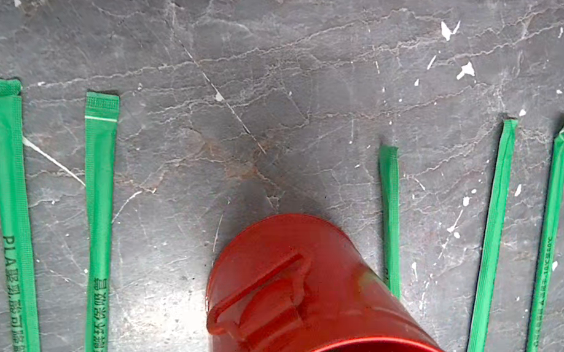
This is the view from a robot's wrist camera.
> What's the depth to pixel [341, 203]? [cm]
23.0
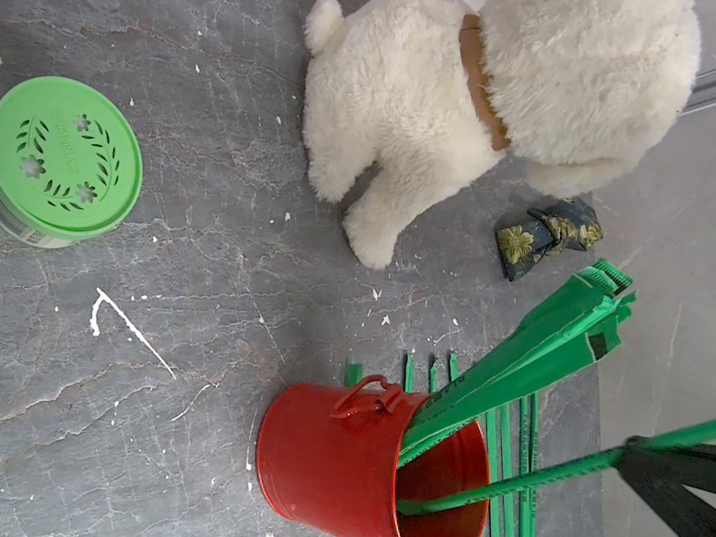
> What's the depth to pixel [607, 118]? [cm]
31.1
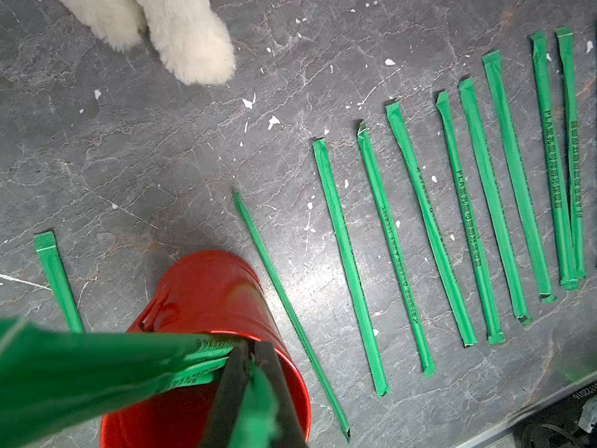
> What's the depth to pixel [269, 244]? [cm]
24.5
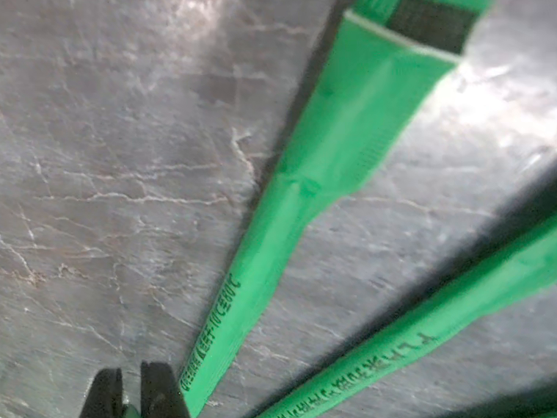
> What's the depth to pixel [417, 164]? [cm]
8.5
